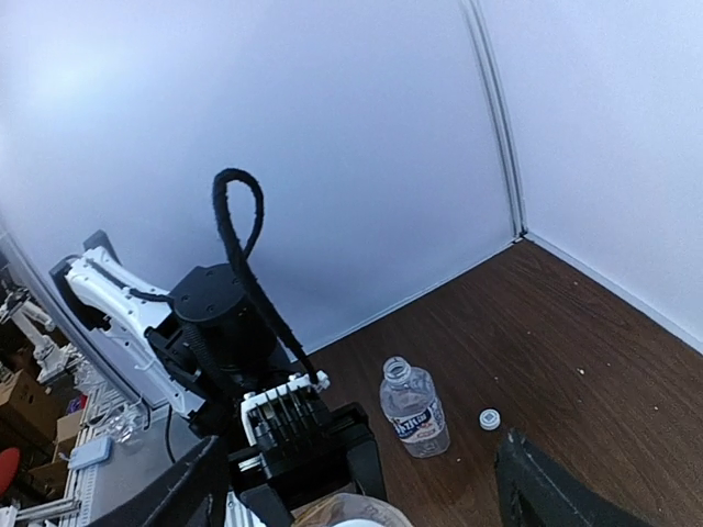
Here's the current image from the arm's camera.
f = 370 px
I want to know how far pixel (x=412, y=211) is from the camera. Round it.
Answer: ~76 centimeters
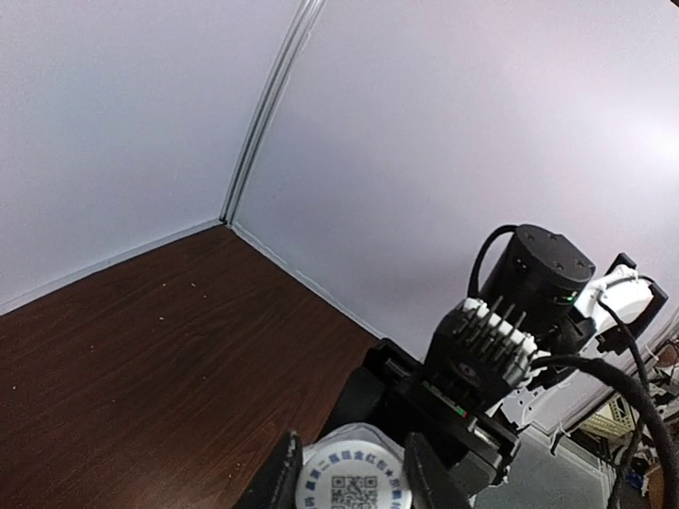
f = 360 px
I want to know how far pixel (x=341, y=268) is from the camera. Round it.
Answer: ~82 centimeters
